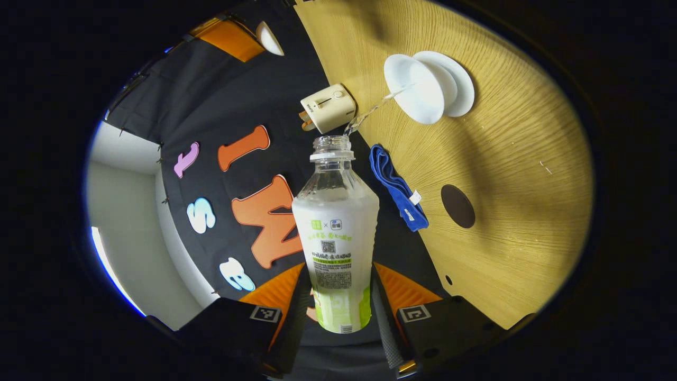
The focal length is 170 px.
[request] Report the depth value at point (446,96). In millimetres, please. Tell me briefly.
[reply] The range from the camera to point (446,96) is 94 mm.
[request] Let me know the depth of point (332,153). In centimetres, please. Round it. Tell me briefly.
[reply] In this image, the depth of point (332,153) is roughly 10 cm.
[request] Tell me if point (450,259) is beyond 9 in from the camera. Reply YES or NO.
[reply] YES
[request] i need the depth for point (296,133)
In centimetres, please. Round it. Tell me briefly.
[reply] Point (296,133) sits 64 cm from the camera.
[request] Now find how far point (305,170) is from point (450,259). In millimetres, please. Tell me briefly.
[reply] The segment joining point (450,259) and point (305,170) has a length of 647 mm.
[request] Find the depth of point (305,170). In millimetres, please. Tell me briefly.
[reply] The distance between the lens and point (305,170) is 671 mm.
